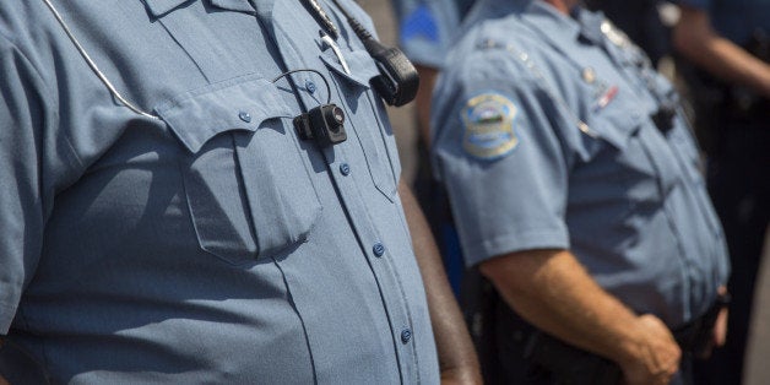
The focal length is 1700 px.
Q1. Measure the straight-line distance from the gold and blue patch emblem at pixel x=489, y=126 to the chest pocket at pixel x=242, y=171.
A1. 76 cm

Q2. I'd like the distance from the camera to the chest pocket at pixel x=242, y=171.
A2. 166 cm

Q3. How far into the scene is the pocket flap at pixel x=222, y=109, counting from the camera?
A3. 166 cm

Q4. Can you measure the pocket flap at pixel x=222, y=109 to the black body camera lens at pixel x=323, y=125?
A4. 12 cm

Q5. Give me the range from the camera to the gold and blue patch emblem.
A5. 237 cm

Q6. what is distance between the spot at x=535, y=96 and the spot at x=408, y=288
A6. 63 cm

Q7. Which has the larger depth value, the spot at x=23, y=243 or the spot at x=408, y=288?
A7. the spot at x=408, y=288

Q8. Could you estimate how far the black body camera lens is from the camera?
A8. 174 cm

